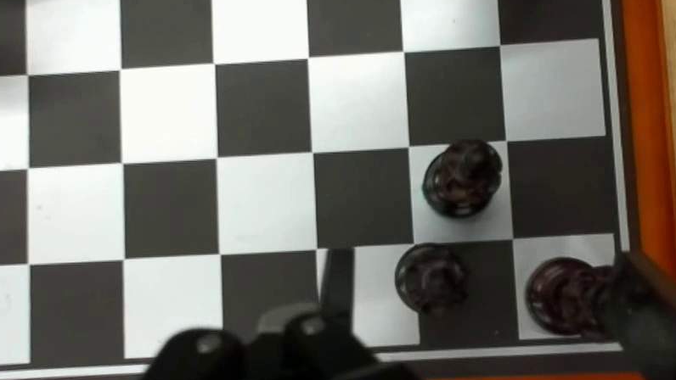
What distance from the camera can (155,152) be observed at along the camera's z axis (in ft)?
0.871

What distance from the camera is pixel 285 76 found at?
0.264 meters

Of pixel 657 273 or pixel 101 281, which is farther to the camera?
pixel 101 281

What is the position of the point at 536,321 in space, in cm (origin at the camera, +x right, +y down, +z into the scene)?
(7.9, 5.3, 24.3)

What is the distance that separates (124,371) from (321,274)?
0.090 meters

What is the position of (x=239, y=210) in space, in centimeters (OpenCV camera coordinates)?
(-4.0, 0.9, 26.0)

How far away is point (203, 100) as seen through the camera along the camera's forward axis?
26.6cm

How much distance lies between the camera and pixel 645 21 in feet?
0.840

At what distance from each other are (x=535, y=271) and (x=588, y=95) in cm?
7.6

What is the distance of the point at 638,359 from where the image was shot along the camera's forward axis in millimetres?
144

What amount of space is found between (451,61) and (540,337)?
11.8cm

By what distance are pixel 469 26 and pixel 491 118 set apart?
0.130 feet

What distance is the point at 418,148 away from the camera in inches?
10.06

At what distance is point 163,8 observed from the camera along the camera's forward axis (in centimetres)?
27.2

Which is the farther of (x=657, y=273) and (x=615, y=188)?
(x=615, y=188)

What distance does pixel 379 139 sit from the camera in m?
0.257

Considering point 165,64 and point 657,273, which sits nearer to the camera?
point 657,273
